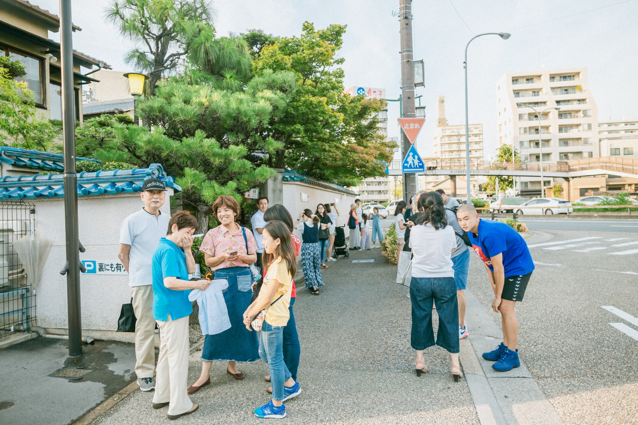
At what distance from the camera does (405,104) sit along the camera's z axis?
768 cm

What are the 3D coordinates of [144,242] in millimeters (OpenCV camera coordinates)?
(-1622, 281, 3520)

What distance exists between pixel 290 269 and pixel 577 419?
2357 millimetres

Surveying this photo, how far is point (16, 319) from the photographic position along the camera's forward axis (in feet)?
15.7

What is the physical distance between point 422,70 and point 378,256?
5.81 m

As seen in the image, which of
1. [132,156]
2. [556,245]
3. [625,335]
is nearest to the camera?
[625,335]

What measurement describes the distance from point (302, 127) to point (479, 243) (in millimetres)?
6530

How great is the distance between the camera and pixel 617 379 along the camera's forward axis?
3297 mm

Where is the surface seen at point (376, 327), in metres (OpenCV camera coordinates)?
(0.76, 1.51, 4.98)

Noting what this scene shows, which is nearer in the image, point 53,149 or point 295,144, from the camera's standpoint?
point 53,149

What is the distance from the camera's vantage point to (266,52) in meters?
10.5

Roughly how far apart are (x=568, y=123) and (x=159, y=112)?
6826cm

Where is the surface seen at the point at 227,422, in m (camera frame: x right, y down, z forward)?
(-0.69, 1.58, 2.85)

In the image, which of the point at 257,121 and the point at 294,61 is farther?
the point at 294,61

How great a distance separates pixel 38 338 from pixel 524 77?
2871 inches

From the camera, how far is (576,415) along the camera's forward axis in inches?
110

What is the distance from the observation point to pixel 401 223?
290 inches

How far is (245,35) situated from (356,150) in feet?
38.9

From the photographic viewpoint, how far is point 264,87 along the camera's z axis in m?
8.75

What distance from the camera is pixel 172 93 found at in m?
7.34

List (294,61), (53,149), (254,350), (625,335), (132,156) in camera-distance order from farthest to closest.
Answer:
(294,61), (53,149), (132,156), (625,335), (254,350)

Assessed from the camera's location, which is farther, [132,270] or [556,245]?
[556,245]

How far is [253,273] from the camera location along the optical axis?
377cm
